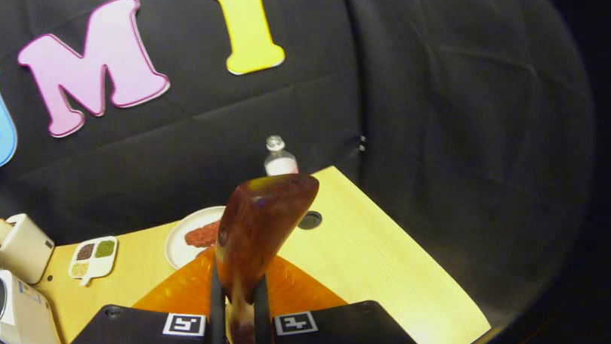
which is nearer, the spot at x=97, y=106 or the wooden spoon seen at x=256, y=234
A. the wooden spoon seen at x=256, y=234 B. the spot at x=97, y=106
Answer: A
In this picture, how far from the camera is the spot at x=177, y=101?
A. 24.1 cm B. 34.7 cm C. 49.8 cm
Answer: C
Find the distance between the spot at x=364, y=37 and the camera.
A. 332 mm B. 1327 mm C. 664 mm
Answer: C
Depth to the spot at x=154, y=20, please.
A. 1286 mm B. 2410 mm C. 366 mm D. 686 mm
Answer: C
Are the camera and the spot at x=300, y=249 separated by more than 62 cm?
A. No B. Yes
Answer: A
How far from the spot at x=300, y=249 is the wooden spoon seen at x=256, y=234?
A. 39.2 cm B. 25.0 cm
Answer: A
